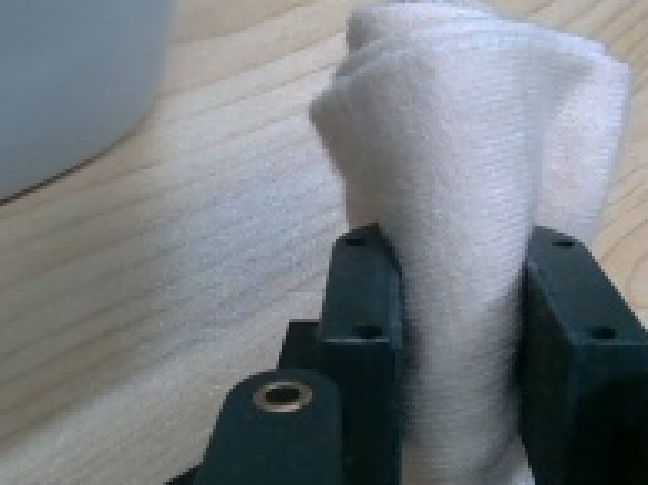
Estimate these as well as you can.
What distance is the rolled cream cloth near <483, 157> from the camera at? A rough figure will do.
The range from the camera to the rolled cream cloth near <483, 157> is 9 cm.

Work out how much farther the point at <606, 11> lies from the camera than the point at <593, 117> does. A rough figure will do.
The front-to-back separation from the point at <593, 117> back to the point at <606, 11> is 12 cm.

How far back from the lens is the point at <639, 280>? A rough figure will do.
In this image, the depth of the point at <639, 280> is roughly 17 cm.

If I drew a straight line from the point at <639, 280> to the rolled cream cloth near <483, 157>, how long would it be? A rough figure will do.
Going straight from the point at <639, 280> to the rolled cream cloth near <483, 157> covers 11 cm.

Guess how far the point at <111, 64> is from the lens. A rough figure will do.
From the viewpoint of this photo, the point at <111, 64> is 13 cm away.

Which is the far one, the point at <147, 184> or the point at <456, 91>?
Given the point at <147, 184> and the point at <456, 91>, the farther one from the lens is the point at <147, 184>.

